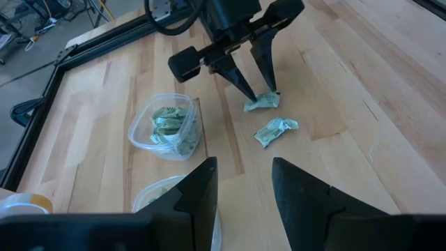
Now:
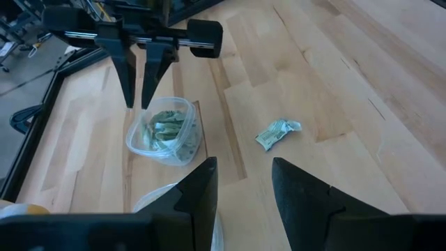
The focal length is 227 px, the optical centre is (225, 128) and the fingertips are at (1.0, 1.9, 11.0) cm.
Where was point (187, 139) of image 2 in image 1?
[187, 135]
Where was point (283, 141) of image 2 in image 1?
[280, 138]
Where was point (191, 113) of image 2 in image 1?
[192, 109]
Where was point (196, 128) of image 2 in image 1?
[196, 125]
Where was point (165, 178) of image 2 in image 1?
[165, 172]
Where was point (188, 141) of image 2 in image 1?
[188, 137]
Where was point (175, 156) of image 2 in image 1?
[176, 151]
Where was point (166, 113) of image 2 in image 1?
[167, 109]
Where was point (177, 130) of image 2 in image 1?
[178, 125]
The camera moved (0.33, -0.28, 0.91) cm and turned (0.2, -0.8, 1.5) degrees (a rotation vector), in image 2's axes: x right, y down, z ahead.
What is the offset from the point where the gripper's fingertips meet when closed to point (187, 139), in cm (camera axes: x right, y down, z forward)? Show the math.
Same point in image 1: (187, 135)
Lens distortion: small
Without the rotation = (187, 135) rotated by (-0.2, 0.8, -1.5) degrees = (190, 137)
Shift in x = 190 - 187 = 3 px, too small to triangulate
Depth by eye ≈ 27.7 cm
Right of the camera = (x - centre x) * depth / focal length = (187 - 225) * 27.7 / 227 = -4.6 cm
Down from the camera = (y - centre y) * depth / focal length = (139 - 128) * 27.7 / 227 = 1.3 cm
From the fingertips = (right, down, depth) - fingertips = (-4.6, 1.3, 27.7) - (1.0, 1.9, 11.0) = (-5.6, -0.6, 16.7) cm
Would closing now pinch that exact spot? no
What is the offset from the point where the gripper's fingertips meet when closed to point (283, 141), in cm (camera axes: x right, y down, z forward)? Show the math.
Same point in image 1: (280, 138)
Lens distortion: small
Without the rotation = (280, 138) rotated by (-0.2, 0.8, -1.5) degrees = (284, 137)
Shift in y = 137 - 141 = -4 px, too small to triangulate
Depth by eye ≈ 26.5 cm
Right of the camera = (x - centre x) * depth / focal length = (283 - 225) * 26.5 / 227 = 6.8 cm
Down from the camera = (y - centre y) * depth / focal length = (141 - 128) * 26.5 / 227 = 1.5 cm
From the fingertips = (right, down, depth) - fingertips = (6.8, 1.5, 26.5) - (1.0, 1.9, 11.0) = (5.8, -0.4, 15.5) cm
Would closing now pinch that exact spot? no
